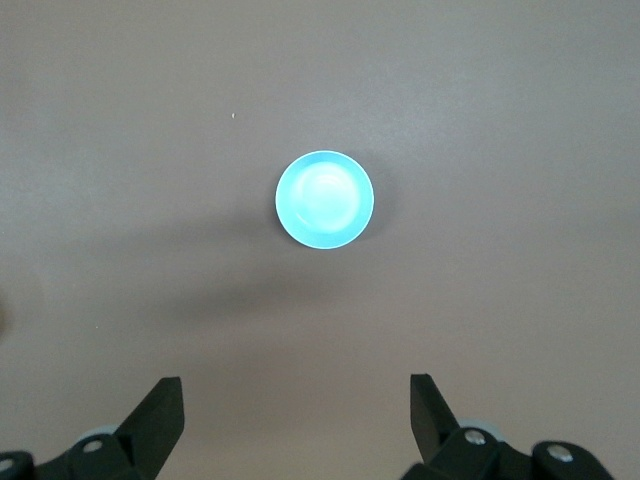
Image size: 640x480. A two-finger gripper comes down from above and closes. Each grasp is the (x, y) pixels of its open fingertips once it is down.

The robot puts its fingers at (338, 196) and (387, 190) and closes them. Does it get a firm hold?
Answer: Yes

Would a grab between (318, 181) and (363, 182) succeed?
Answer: No

